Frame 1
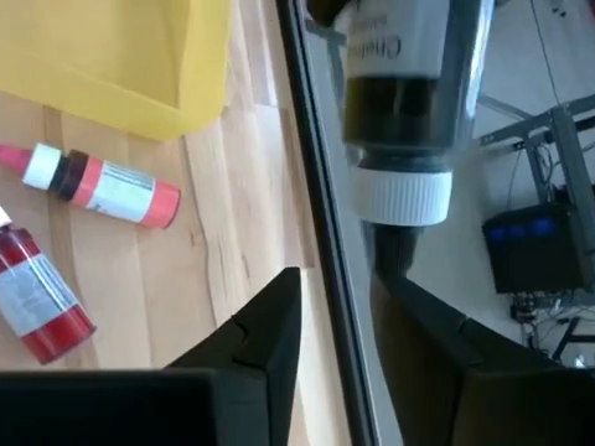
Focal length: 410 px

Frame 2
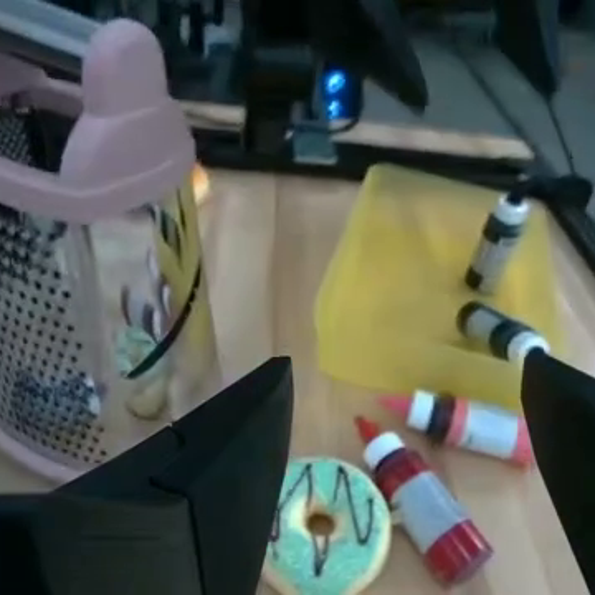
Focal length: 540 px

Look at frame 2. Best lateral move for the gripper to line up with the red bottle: right.
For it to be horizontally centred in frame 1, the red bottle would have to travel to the right.
